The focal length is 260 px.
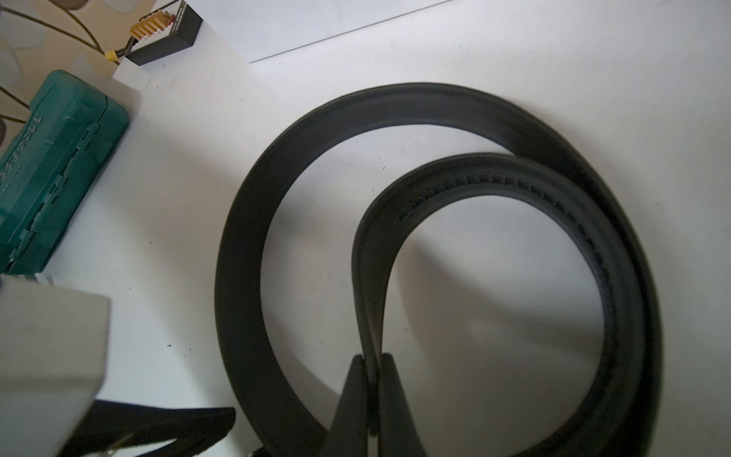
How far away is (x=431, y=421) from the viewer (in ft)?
0.41

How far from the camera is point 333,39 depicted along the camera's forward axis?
0.762 ft

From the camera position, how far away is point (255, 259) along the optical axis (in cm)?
18.5

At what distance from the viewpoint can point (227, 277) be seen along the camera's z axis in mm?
168

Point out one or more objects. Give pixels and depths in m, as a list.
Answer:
- half-coiled belt (244, 237): 0.180 m

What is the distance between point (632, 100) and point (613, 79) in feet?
0.05

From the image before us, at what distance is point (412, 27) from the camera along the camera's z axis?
0.646 feet

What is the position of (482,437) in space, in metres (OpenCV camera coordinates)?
(0.052, 0.090, 0.116)

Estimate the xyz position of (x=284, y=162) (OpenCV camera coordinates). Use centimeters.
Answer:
(-5.9, -4.2, 18.3)

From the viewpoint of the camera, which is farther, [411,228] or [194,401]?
[194,401]

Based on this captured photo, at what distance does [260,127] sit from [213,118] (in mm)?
80

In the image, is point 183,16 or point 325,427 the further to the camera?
point 183,16

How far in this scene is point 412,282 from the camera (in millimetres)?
146

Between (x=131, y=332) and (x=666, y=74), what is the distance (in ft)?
1.33

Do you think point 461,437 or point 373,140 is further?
point 373,140

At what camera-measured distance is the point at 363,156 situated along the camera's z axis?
0.18 meters

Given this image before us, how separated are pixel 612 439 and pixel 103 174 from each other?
53.0 cm

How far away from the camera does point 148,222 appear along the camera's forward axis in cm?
26.8
